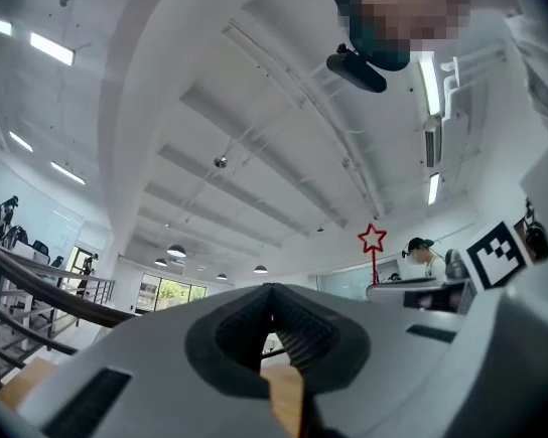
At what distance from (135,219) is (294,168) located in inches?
231.23

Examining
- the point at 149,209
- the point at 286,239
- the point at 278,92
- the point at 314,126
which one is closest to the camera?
the point at 278,92

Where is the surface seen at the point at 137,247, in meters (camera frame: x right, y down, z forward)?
(-6.158, 1.397, 5.421)

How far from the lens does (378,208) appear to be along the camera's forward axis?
12.992ft

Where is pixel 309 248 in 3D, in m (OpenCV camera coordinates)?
(1.381, 1.137, 5.786)

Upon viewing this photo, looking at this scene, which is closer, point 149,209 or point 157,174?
point 157,174

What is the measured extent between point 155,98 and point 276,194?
3271 mm

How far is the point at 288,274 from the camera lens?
6.053 metres

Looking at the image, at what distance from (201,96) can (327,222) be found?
16.872ft

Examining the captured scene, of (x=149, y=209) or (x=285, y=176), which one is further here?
(x=149, y=209)

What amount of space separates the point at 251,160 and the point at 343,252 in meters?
4.277

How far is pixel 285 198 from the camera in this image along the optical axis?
13.675ft

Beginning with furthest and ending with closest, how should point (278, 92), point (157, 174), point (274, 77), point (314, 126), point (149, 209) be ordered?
point (149, 209)
point (157, 174)
point (314, 126)
point (278, 92)
point (274, 77)

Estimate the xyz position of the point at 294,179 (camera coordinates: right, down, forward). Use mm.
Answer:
(472, -887, 3346)

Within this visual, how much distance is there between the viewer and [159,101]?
1274mm

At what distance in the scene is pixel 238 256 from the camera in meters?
7.073

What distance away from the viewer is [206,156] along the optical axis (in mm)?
2843

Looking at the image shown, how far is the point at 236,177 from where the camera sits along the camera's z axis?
3.418m

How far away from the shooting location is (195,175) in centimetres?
304.9

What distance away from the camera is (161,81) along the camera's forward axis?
964 mm

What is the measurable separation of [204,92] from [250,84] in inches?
27.66

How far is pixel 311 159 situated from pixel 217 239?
4.821m

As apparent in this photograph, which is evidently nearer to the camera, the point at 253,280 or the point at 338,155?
the point at 338,155
